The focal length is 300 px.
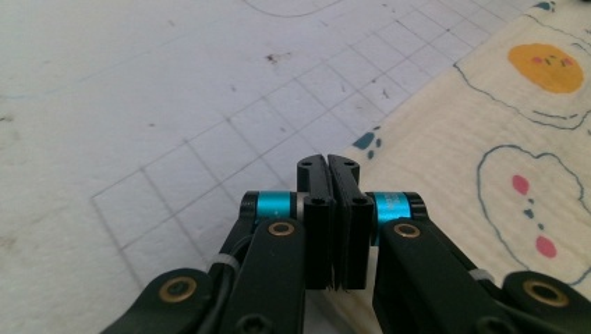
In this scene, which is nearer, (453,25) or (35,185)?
(35,185)

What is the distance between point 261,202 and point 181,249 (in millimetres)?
42

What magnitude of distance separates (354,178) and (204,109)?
0.08 metres

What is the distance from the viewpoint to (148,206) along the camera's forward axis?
0.362 ft

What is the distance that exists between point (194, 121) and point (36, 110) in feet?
0.21

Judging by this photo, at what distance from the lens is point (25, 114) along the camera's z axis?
0.12 metres

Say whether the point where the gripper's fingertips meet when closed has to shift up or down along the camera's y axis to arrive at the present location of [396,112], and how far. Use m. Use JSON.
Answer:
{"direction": "up", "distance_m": 0.034}

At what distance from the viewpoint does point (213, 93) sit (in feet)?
0.45

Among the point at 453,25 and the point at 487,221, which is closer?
the point at 487,221

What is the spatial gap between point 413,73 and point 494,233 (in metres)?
0.09

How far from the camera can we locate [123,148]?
0.396 feet

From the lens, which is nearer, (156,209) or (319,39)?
(156,209)

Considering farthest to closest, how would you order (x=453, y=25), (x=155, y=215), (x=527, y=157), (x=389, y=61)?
(x=453, y=25), (x=389, y=61), (x=527, y=157), (x=155, y=215)

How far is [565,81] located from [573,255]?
0.10m

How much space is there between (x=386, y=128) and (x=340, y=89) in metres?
0.03

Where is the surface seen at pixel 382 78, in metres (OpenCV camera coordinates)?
(0.044, -0.045, 0.153)

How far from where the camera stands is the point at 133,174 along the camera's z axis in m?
0.12

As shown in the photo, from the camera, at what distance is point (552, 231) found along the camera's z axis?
0.12 meters

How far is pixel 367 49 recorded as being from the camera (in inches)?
6.38

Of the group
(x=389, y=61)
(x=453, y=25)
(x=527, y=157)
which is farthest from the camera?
(x=453, y=25)

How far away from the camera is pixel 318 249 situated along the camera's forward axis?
7.8cm

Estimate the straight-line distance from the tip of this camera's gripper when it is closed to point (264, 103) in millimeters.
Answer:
50

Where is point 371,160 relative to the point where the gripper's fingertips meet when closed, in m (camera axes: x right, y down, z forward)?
(0.023, -0.010, 0.015)

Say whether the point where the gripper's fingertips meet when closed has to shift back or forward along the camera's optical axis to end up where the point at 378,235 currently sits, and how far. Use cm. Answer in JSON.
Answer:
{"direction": "back", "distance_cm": 3.6}

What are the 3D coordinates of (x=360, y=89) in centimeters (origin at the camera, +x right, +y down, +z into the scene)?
(3.1, -3.8, 14.8)

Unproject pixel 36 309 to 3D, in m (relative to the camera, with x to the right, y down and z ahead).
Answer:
(-0.079, 0.044, 0.092)

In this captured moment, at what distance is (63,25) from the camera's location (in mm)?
151
